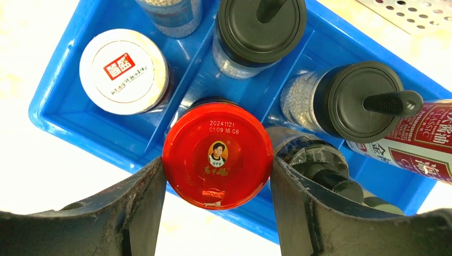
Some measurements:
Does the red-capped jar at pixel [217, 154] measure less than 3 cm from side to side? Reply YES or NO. NO
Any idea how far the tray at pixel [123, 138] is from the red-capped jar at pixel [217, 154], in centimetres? 13.1 cm
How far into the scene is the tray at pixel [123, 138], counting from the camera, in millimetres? 223 mm
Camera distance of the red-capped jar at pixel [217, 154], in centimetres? 13.3 cm
